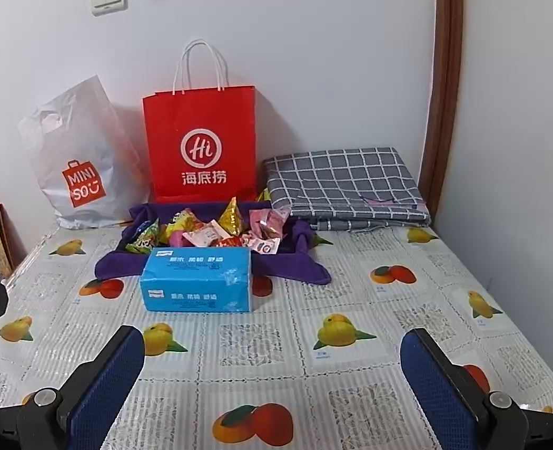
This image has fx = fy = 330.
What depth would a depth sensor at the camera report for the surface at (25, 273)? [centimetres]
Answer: 49.6
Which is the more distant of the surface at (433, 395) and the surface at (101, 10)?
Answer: surface at (101, 10)
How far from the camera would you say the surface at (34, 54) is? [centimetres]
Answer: 55.9
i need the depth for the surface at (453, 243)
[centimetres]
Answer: 77.4
